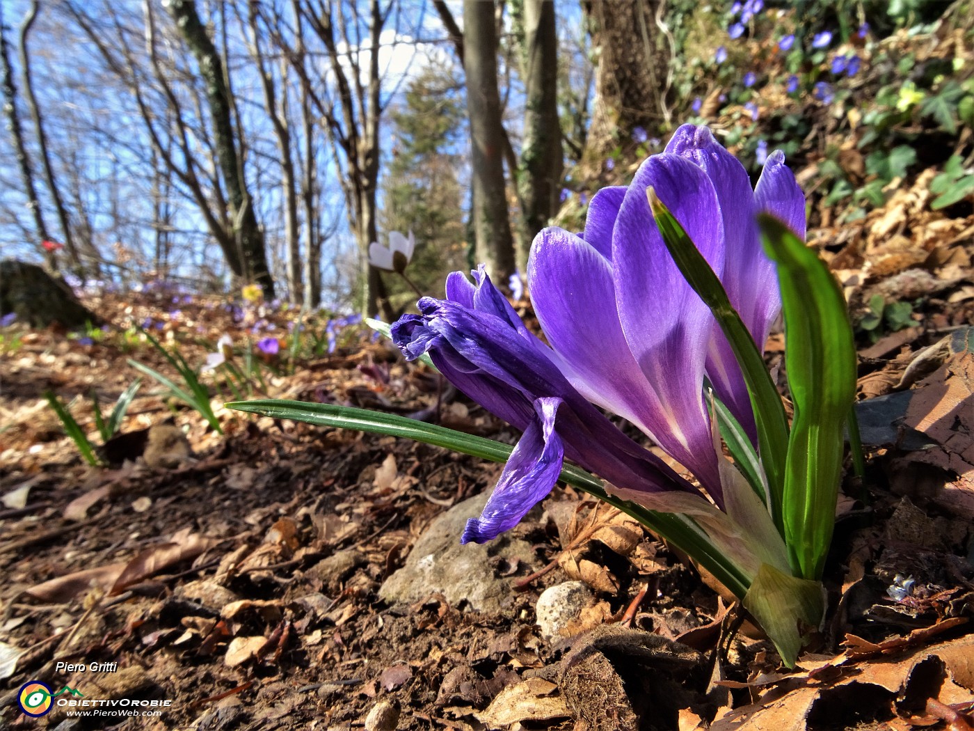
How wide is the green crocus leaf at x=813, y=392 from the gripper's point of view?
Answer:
around 1 cm
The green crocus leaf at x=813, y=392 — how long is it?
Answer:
around 5 cm
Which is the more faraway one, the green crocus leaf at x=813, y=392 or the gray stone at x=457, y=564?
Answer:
the gray stone
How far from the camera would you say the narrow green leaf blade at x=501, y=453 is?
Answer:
around 13 cm
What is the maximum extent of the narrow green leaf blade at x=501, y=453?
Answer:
around 11 cm
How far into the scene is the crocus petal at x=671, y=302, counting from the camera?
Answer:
around 10 cm
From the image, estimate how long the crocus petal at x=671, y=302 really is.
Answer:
around 6 cm
